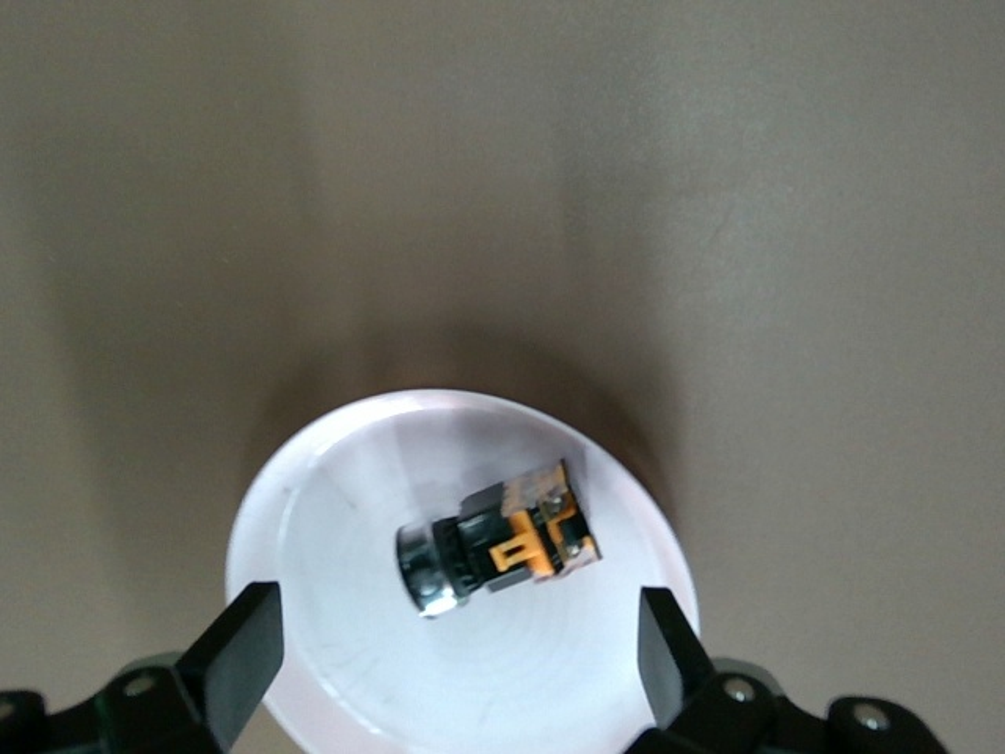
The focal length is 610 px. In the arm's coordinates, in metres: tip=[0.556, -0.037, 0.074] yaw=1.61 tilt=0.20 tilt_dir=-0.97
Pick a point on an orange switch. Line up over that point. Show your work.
Orange switch: at (501, 552)
Going straight down, the gripper lands at: (493, 528)
Gap right in the picture: about 0.003 m
Gap up in the picture: about -0.006 m
Picture right, in the arm's axes = (cos(yaw), sin(yaw)) = (cos(1.61), sin(1.61)) = (-0.039, 0.999)
Picture up, in the arm's axes = (-sin(yaw), cos(yaw)) = (-0.999, -0.039)
Move = gap right * picture right + gap up * picture up = 0.003 * (-0.039, 0.999) + (-0.006) * (-0.999, -0.039) = (0.006, 0.003) m
New position = tip + move = (0.556, -0.037) + (0.006, 0.003) = (0.562, -0.034) m
Length of the move = sqrt(0.006^2 + 0.003^2) = 0.007 m
Lined up before the move (within 0.02 m)? 0.007 < 0.02, so yes
